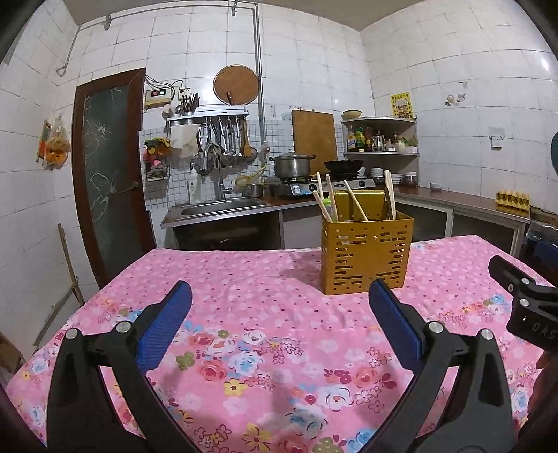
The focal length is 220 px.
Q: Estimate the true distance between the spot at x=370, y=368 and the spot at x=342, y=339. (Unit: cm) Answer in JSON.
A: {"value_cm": 6.1}
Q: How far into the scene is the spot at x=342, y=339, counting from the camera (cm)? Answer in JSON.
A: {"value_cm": 24.3}
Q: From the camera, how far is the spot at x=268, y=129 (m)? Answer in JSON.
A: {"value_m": 1.605}
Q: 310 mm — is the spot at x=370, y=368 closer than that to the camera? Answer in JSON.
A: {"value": true}
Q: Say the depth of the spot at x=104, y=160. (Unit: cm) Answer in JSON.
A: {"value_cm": 116.8}
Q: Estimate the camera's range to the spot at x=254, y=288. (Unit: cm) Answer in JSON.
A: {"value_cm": 37.9}
